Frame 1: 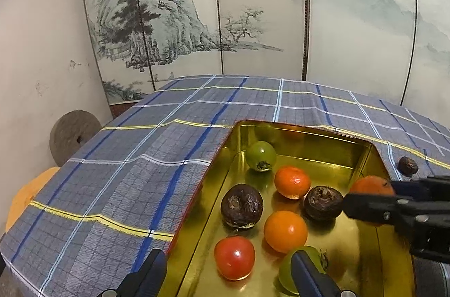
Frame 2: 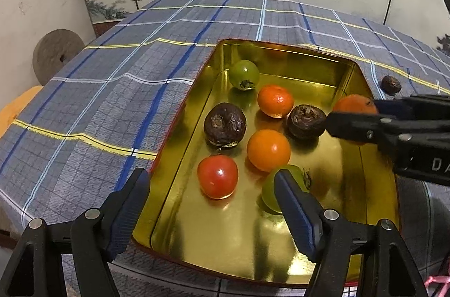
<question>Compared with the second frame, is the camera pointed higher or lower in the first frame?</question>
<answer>Higher</answer>
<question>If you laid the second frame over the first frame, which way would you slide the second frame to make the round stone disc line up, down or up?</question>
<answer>Down</answer>
